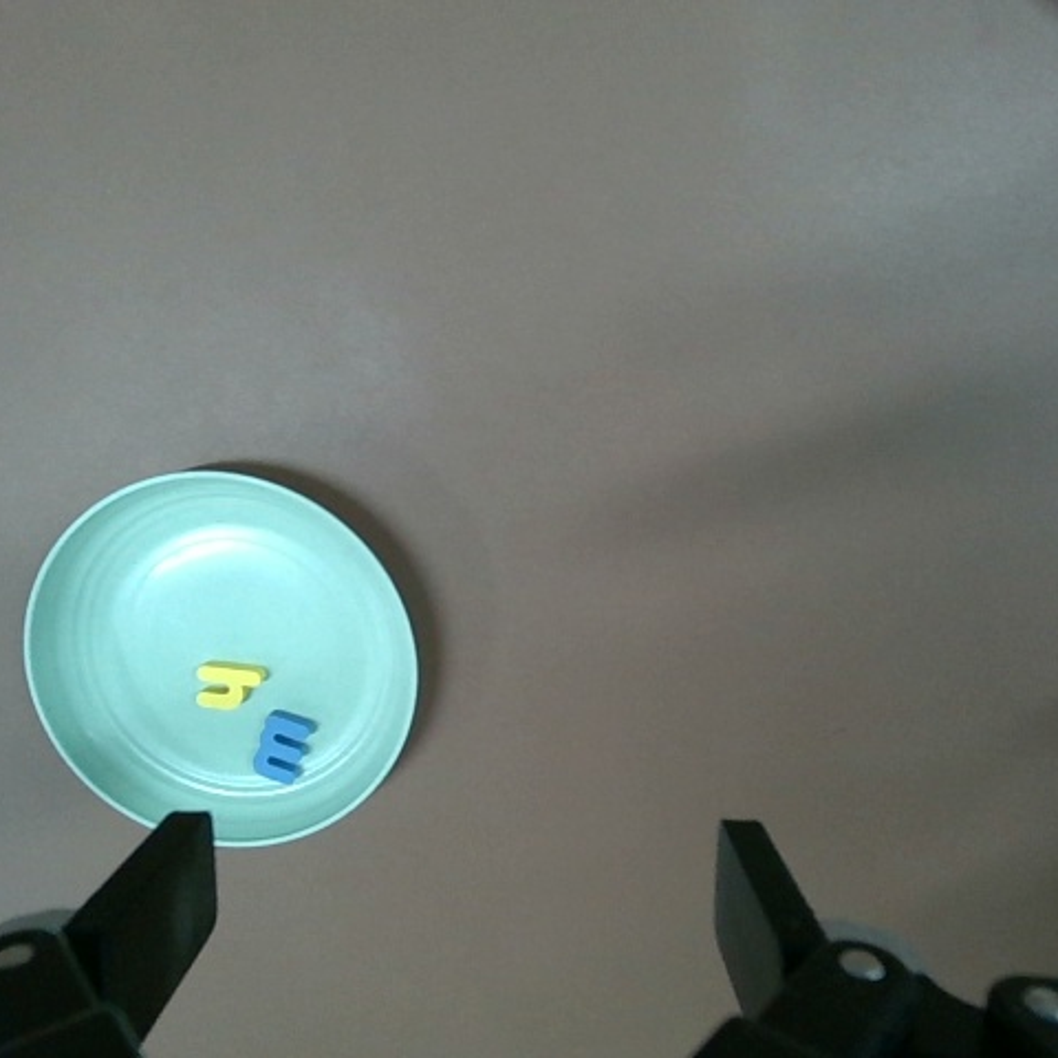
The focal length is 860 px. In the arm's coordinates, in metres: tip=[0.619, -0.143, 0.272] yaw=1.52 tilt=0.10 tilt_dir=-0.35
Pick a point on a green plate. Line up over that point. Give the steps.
Green plate: pixel (142, 574)
Going straight down, the gripper lands at: (517, 561)
Error right in the image: about -0.193 m
Error up in the image: about -0.002 m
Image right, in the arm's axes = (cos(yaw), sin(yaw)) = (cos(1.52), sin(1.52)) = (0.051, 0.999)
Image up, in the arm's axes = (-sin(yaw), cos(yaw)) = (-0.999, 0.051)
Move = error right * image right + error up * image up = -0.193 * (0.051, 0.999) + (-0.002) * (-0.999, 0.051) = (-0.008, -0.193) m
New position = tip + move = (0.619, -0.143) + (-0.008, -0.193) = (0.611, -0.336) m
Length of the move = sqrt((-0.008)^2 + (-0.193)^2) = 0.193 m
Lined up to begin with (within 0.02 m)? 0.193 >= 0.02, so no
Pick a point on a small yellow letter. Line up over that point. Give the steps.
Small yellow letter: pixel (228, 686)
Going straight down, the gripper lands at: (517, 561)
Error right in the image: about -0.154 m
Error up in the image: about -0.063 m
Image right, in the arm's axes = (cos(yaw), sin(yaw)) = (cos(1.52), sin(1.52)) = (0.051, 0.999)
Image up, in the arm's axes = (-sin(yaw), cos(yaw)) = (-0.999, 0.051)
Move = error right * image right + error up * image up = -0.154 * (0.051, 0.999) + (-0.063) * (-0.999, 0.051) = (0.055, -0.157) m
New position = tip + move = (0.619, -0.143) + (0.055, -0.157) = (0.674, -0.300) m
Length of the move = sqrt(0.055^2 + (-0.157)^2) = 0.166 m
Lined up to begin with (within 0.02 m)? 0.166 >= 0.02, so no
